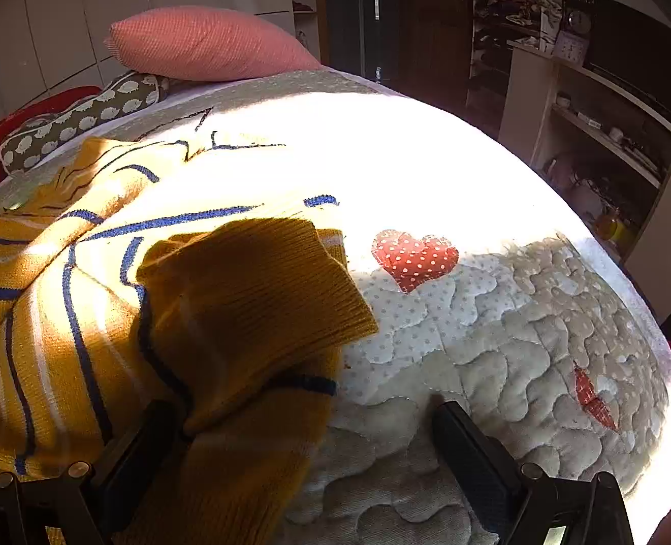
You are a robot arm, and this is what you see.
Q: Point (91, 341) or point (108, 210), which one's closer?
A: point (91, 341)
Q: How far away does point (238, 290) sit from the point where this was shot? [cm] Just the number.
A: 9.6
Q: ok so point (444, 311) and point (346, 55), which one is further away from the camera in this shot
A: point (346, 55)
Q: What's farther from the viewpoint: point (517, 163) or point (472, 480)?
A: point (517, 163)
Q: How far from point (444, 311) is point (238, 290)? [cm] Just the number.
A: 8.6
